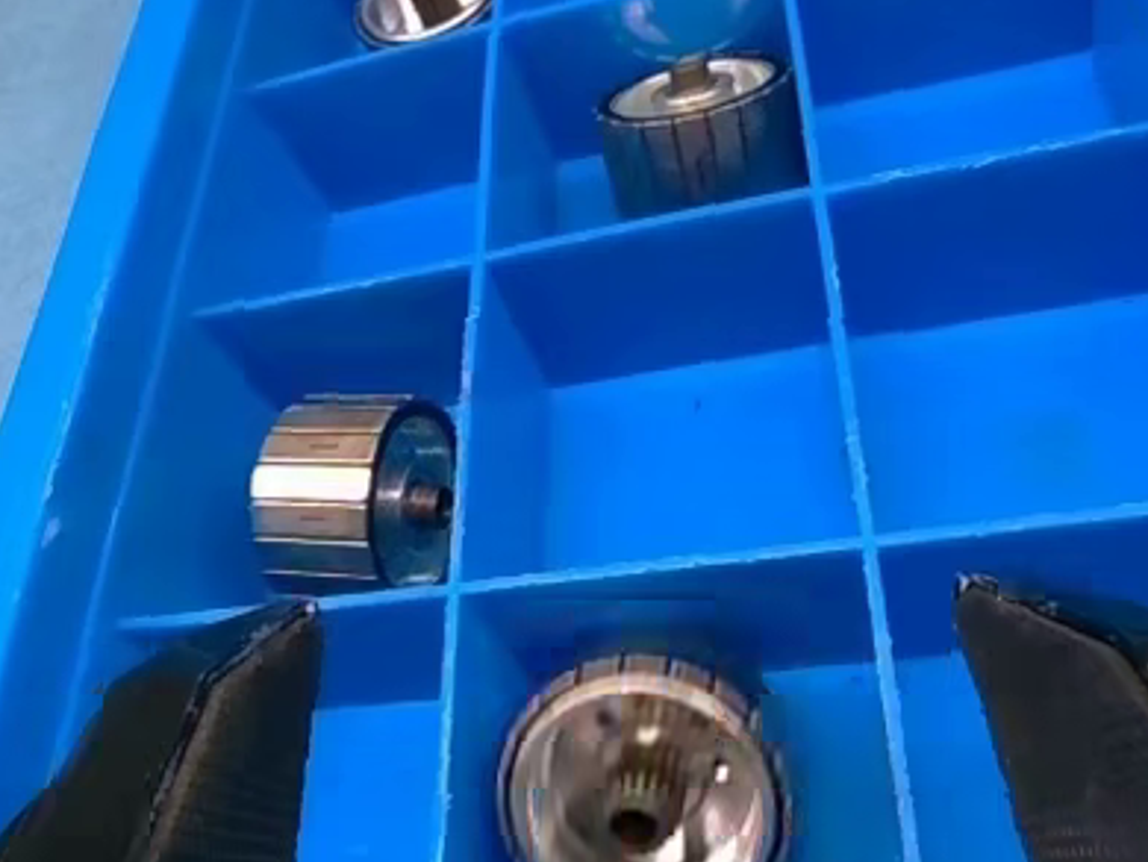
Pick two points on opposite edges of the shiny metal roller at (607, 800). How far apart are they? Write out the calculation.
Actual span ≈ 3.6 cm
Endpoints: (498, 800), (787, 800)
Span in pixels = 787 − 498 = 289 px
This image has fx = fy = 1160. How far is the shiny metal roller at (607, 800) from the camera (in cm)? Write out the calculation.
Depth = focal length × actual span / span in pixels = 1160 × 3.6 / 289 = 14.4 cm
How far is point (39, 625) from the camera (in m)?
0.15
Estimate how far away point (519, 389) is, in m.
0.18
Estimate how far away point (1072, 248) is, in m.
0.17
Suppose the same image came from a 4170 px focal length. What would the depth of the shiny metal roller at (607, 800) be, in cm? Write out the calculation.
Depth = focal length × actual span / span in pixels = 4170 × 3.6 / 289 = 51.9 cm
